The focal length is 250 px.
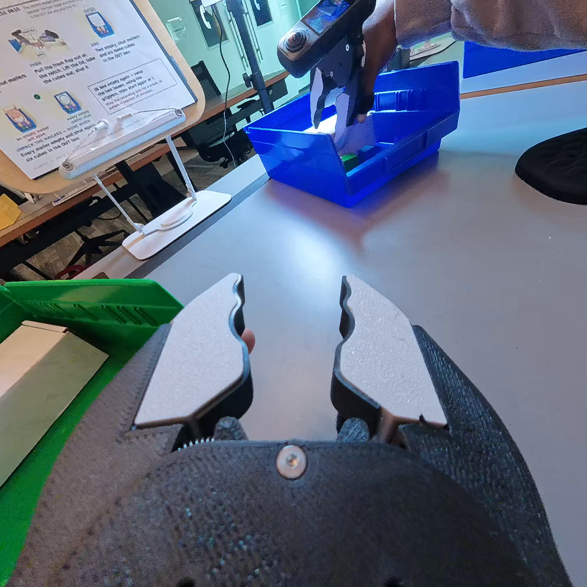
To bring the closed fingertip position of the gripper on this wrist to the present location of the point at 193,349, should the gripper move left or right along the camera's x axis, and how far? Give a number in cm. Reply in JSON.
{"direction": "left", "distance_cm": 3.2}

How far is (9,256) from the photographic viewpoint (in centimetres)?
121.7

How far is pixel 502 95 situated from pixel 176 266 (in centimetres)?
65.0

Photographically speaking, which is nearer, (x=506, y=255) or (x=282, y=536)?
(x=282, y=536)

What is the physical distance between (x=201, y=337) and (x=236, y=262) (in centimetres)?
27.7

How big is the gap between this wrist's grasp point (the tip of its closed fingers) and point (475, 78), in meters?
0.719

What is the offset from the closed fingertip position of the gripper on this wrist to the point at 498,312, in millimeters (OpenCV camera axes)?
(157, 24, 44)

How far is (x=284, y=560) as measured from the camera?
0.126ft

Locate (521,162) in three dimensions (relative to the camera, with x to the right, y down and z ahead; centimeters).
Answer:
(26.1, -15.0, 28.1)

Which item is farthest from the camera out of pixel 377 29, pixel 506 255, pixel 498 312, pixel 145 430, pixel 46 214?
pixel 46 214

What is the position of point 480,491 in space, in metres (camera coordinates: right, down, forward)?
(0.037, 0.040, 0.049)

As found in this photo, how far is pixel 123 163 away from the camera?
1116 mm

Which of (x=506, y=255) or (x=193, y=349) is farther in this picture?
(x=506, y=255)

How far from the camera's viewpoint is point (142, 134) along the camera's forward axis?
0.391 meters

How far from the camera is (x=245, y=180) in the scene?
0.577 meters

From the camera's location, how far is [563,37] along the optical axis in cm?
21.4

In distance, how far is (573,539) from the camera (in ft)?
0.363

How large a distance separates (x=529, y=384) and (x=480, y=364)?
26 millimetres

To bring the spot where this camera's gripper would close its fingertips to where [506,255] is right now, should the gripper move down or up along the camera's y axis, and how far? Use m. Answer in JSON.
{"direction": "up", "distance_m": 0.025}

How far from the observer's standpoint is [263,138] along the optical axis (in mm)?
427

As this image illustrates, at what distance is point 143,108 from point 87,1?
0.142 metres

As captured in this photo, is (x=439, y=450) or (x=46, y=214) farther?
(x=46, y=214)

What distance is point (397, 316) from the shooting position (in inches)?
3.79

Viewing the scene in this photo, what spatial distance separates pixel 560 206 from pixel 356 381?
31.2 cm

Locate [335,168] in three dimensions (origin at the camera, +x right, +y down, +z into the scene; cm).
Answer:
(5.3, -15.8, 31.2)

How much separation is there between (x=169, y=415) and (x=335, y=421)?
5.50 inches

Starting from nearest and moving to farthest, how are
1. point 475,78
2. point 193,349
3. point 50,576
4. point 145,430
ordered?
point 50,576
point 145,430
point 193,349
point 475,78
